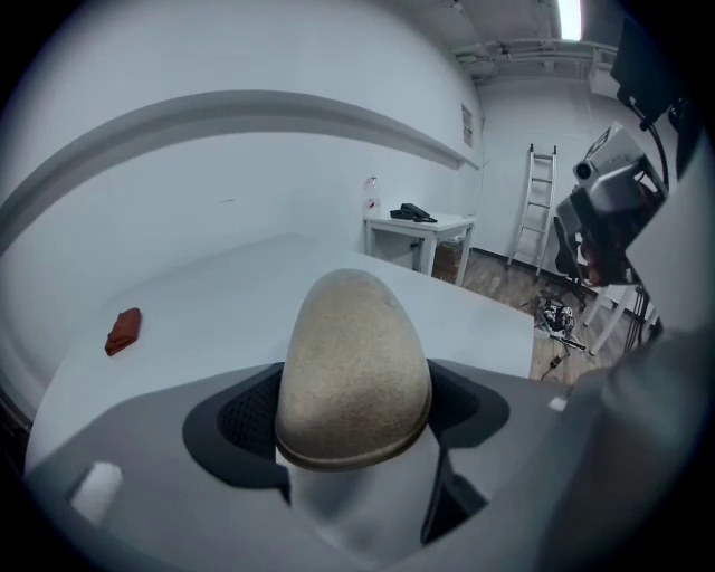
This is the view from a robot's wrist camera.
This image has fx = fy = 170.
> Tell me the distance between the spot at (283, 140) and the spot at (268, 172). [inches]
7.8 inches
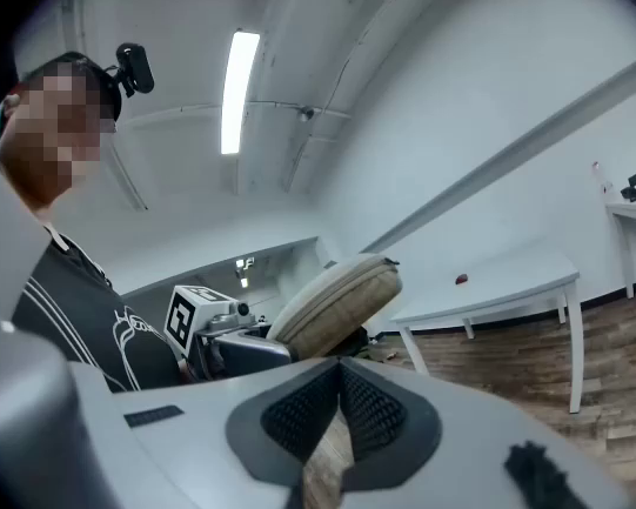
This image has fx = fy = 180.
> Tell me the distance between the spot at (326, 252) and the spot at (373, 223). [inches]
41.8 inches
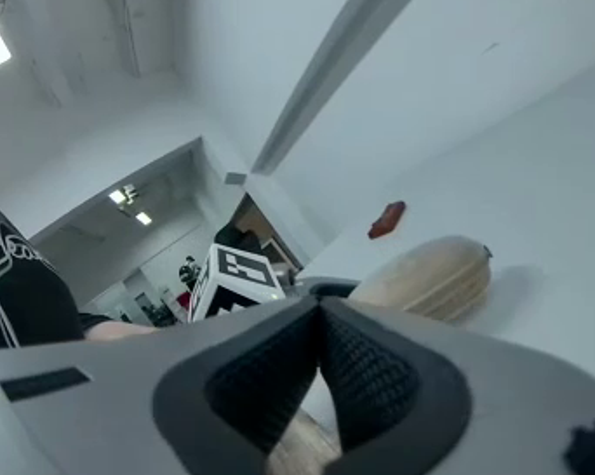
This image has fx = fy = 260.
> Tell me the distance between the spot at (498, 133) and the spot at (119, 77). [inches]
127.9 inches
